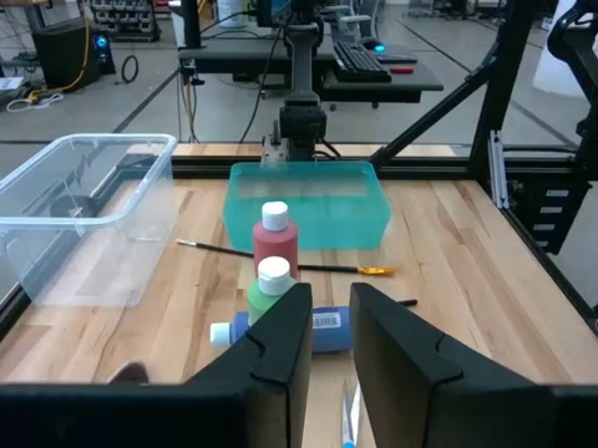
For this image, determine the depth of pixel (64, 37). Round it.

409 centimeters

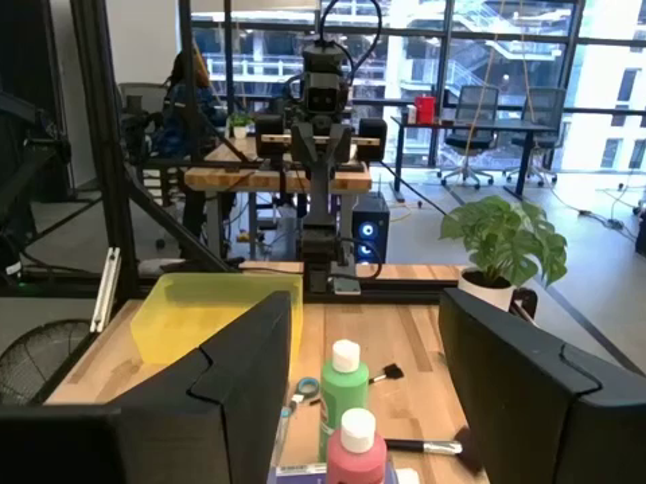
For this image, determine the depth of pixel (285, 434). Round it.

54 centimeters

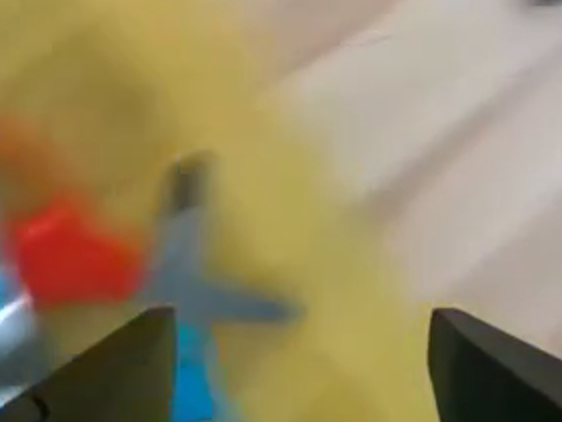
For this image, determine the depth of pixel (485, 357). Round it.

9 centimeters

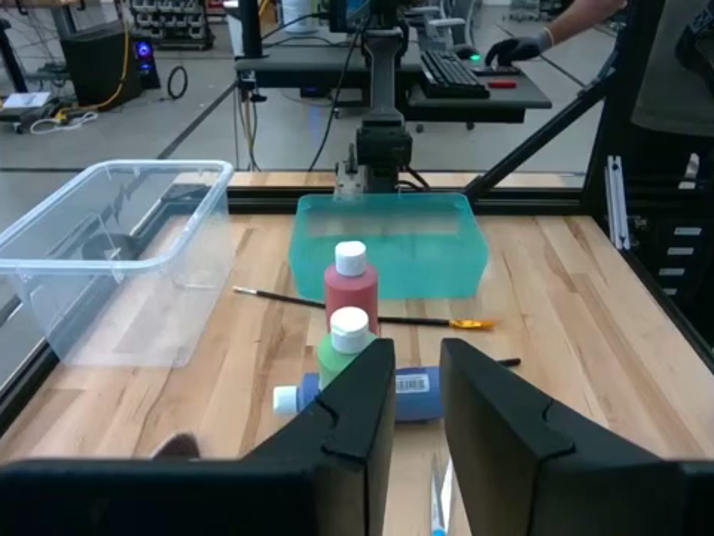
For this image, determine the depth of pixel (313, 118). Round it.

383 centimeters

